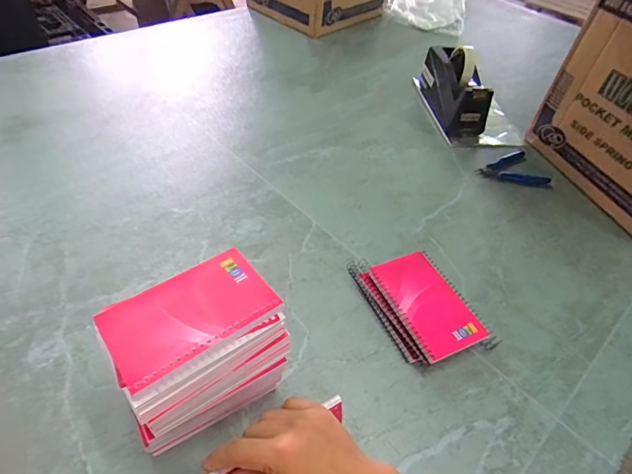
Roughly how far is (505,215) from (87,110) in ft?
2.54

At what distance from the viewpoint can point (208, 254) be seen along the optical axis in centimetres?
54.4

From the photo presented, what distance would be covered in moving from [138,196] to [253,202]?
0.17 meters

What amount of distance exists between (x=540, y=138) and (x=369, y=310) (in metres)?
0.52

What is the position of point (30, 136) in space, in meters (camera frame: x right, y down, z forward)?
(-0.500, -0.176, 0.711)

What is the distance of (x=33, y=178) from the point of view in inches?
24.87

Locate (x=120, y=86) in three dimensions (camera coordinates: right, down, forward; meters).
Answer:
(-0.409, -0.315, 0.851)

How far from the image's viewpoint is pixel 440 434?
41.3cm

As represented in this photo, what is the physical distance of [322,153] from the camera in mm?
727

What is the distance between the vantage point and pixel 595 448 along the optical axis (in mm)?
419

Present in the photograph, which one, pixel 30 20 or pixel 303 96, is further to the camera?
pixel 30 20

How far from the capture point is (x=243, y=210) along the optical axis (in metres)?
0.61

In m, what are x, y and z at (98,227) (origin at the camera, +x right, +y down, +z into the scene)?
(-0.304, -0.014, 0.568)

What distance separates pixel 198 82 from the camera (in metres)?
0.89

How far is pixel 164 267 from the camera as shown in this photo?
0.53 metres

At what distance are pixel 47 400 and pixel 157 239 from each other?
227mm

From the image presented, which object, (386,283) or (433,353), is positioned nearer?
(433,353)

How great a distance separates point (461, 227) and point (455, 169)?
0.522 feet

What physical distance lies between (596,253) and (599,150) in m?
0.18

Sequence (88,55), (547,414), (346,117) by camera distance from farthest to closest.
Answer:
(88,55) > (346,117) > (547,414)

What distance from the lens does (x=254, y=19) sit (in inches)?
47.10

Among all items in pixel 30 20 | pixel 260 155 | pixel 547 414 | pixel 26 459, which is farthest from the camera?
pixel 30 20

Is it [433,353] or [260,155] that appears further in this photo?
[260,155]
